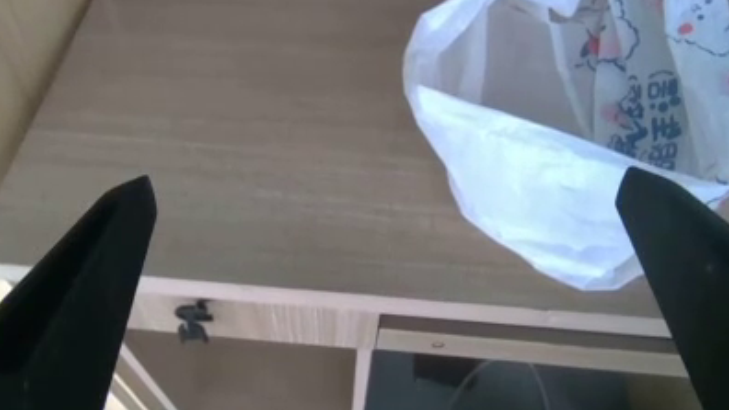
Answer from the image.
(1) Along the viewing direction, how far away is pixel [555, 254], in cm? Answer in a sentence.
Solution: Relative to the camera, pixel [555, 254] sits at a depth of 43.2 centimetres.
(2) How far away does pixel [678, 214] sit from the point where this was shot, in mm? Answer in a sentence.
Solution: The distance between the lens and pixel [678, 214] is 111 millimetres.
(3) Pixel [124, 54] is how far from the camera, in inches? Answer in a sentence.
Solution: The camera is separated from pixel [124, 54] by 22.7 inches.
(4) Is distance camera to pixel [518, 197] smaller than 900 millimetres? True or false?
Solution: True.
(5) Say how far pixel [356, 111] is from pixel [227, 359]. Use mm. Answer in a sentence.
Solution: Measured point to point, pixel [356, 111] and pixel [227, 359] are 613 millimetres apart.
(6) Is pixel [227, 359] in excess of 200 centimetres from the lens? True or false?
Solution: False.
